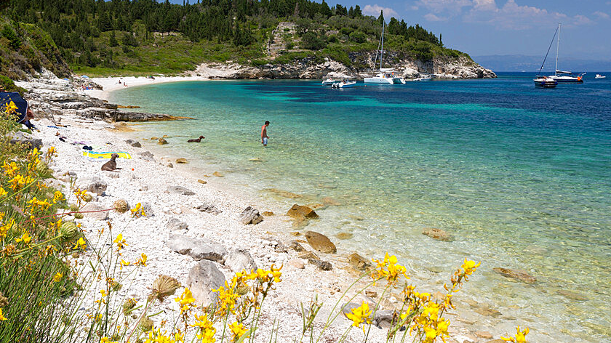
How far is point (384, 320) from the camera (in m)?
6.00
